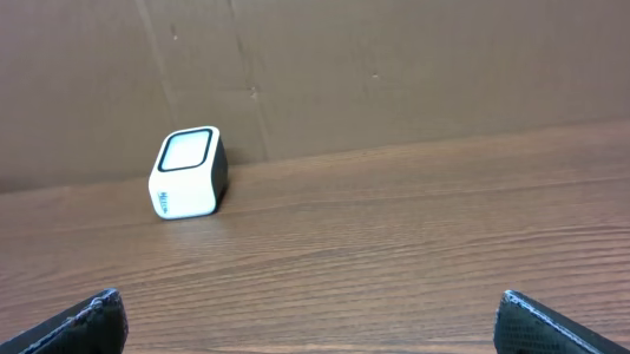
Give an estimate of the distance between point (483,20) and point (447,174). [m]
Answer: Around 0.222 m, point to point.
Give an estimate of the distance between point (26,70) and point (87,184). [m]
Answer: Around 0.220 m, point to point.
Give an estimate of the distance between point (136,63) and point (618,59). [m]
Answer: Around 0.721 m, point to point.
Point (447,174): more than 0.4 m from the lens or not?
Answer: Yes
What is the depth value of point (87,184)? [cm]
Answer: Depth: 70.8 cm.
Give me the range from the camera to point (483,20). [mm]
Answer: Point (483,20) sits about 531 mm away.
